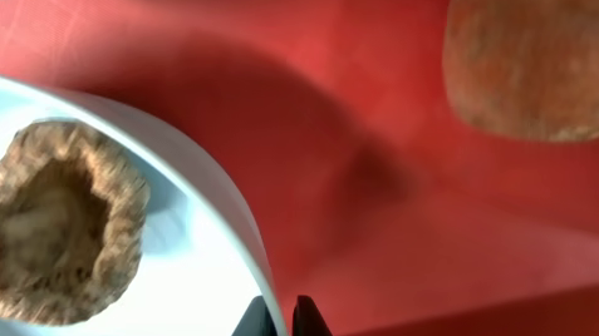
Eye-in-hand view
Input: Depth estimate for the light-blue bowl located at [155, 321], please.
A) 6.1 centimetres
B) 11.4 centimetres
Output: B
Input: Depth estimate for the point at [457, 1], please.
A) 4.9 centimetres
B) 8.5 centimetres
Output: B
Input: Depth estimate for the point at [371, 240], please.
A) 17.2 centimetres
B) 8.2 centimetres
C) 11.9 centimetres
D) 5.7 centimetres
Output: C
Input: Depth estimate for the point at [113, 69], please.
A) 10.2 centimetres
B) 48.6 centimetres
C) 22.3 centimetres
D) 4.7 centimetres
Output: A
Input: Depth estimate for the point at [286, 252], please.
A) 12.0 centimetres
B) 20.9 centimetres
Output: A
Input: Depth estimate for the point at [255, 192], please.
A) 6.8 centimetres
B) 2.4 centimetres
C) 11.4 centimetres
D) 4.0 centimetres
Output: C
